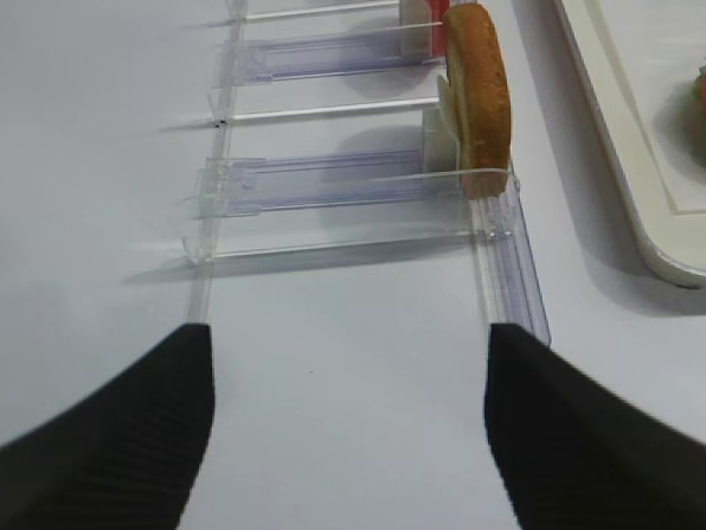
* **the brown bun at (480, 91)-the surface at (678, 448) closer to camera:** the surface at (678, 448)
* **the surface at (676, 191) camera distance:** 12.7 inches
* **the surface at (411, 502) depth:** 10.3 inches
